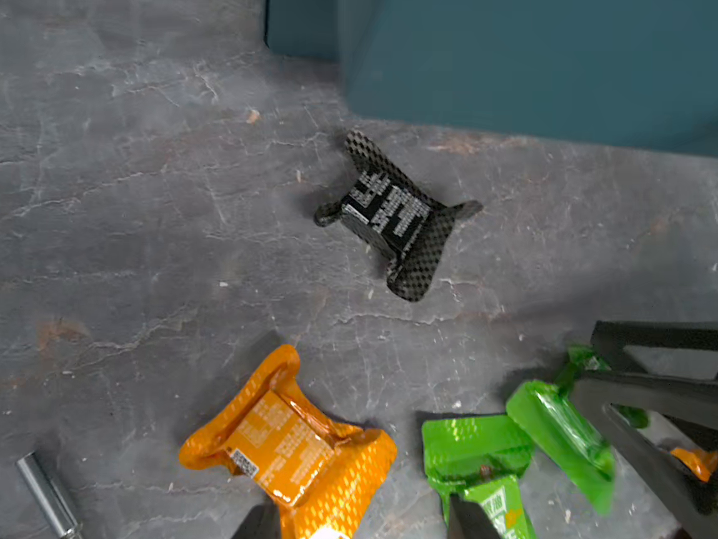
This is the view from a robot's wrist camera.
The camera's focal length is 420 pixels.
From the look of it, the surface at x=294, y=308 is 0.219 m from the camera.
The range from the camera to the surface at x=104, y=89 is 0.219 m.
The surface at x=687, y=225 appears at a camera distance of 0.316 m.
In this image, the depth of the surface at x=433, y=371 is roughly 0.231 m.
The estimated depth of the surface at x=487, y=192 from the camera is 0.271 m.
